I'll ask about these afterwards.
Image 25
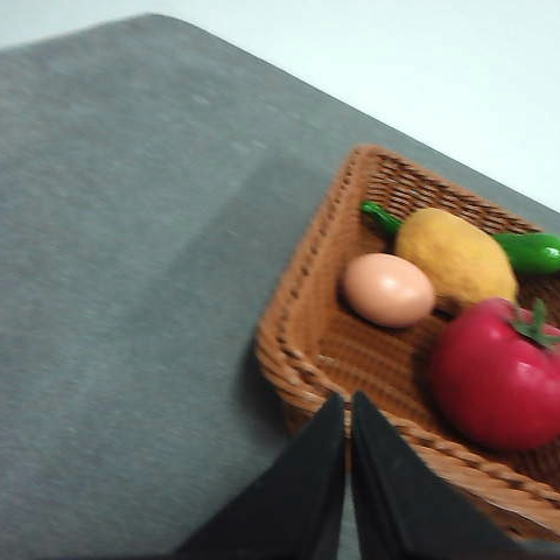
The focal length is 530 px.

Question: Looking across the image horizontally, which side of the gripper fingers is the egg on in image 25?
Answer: Right

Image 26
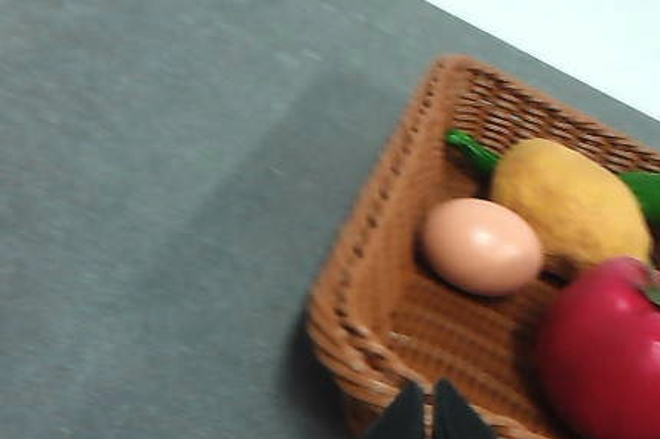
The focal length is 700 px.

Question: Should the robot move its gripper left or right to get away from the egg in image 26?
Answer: Left

